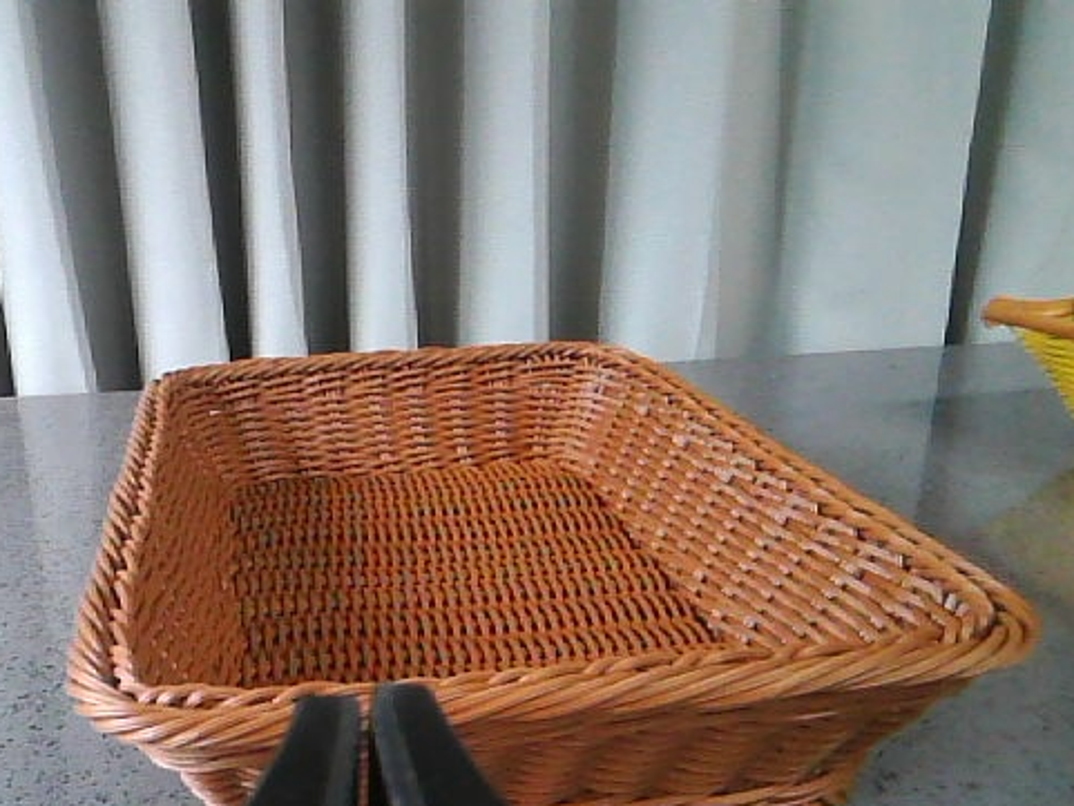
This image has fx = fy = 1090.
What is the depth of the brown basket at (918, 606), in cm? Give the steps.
Real size: about 24.7 cm
Opposite edges: (97, 568), (1036, 622)
Size in pixels = sqrt((1036 - 97)^2 + (622 - 568)^2) = 941 px
Depth = focal length * real size / size in pixels = 1090 * 24.7 / 941 = 28.6 cm
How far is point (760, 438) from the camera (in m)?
0.413
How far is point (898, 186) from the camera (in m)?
0.746
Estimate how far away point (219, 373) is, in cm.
54.1
